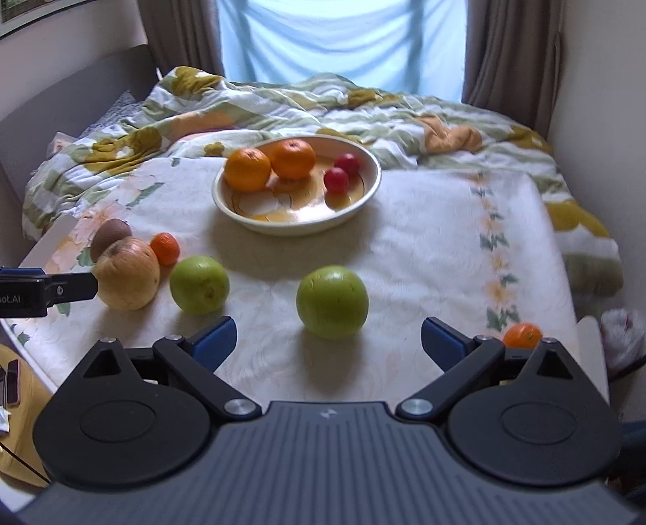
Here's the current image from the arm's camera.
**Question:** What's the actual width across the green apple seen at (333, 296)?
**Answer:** 5.1 cm

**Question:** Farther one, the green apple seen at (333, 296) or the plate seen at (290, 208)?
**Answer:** The plate

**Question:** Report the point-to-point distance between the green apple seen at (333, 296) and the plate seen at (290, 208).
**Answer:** 15.8 cm

